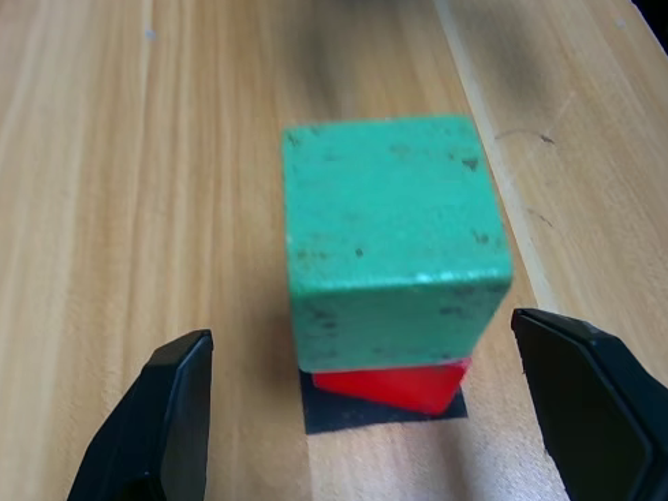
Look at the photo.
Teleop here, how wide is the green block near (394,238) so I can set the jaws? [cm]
4.1 centimetres

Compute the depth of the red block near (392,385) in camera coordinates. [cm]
15.0 centimetres

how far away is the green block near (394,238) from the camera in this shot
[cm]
10.3 centimetres

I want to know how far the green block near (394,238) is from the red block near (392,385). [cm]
5.9 centimetres

